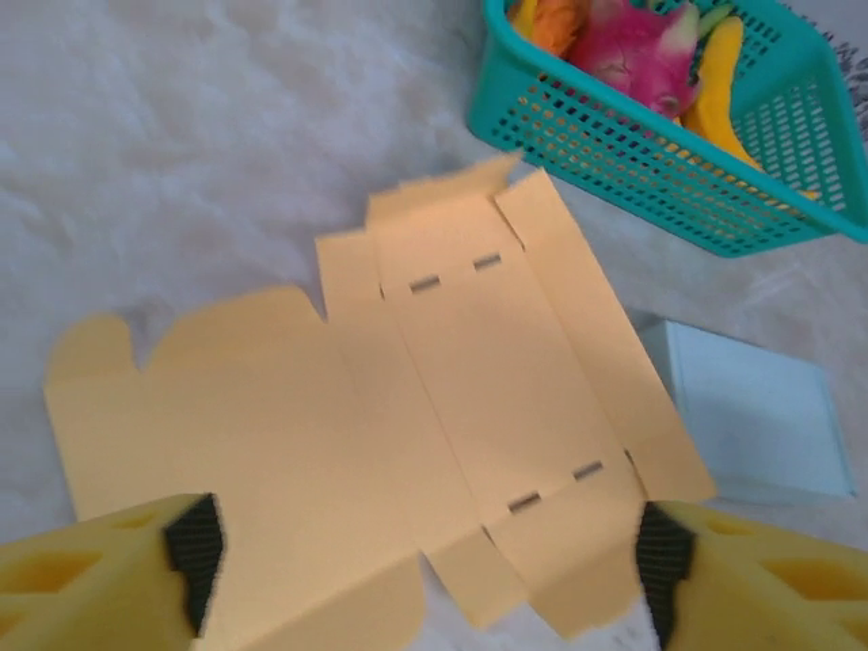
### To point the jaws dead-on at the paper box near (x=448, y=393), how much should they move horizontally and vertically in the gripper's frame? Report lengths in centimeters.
right: 1.2 cm / down: 10.4 cm

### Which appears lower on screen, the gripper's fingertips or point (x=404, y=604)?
point (x=404, y=604)

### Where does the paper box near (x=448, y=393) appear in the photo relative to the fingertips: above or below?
above

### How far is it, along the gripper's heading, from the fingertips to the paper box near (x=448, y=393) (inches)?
8.0 in

